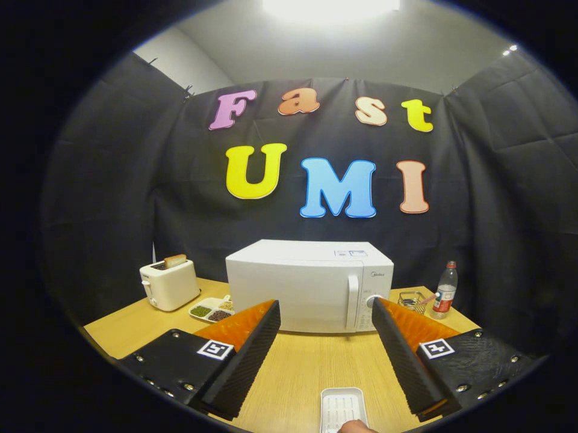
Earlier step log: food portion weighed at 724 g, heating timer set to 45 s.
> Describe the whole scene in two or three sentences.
A white microwave sits on a light wooden table, with a toaster and a divided dish to its left and a small basket and a bottle to its right. Behind it hangs a dark curtain decorated with large colourful letters spelling "Fast UMI". Two gripper jaws with orange parts reach in from the lower sides, and a small white tray lies near the bottom edge.
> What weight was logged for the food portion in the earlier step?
724 g
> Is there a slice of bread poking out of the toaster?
Yes, a slice of bread is sticking out of the top.
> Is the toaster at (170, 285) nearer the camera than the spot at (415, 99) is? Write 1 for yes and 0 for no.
1
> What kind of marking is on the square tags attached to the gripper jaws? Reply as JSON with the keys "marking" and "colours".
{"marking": "blocky square code", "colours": ["black", "white"]}
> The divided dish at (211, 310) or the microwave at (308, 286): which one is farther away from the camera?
the divided dish
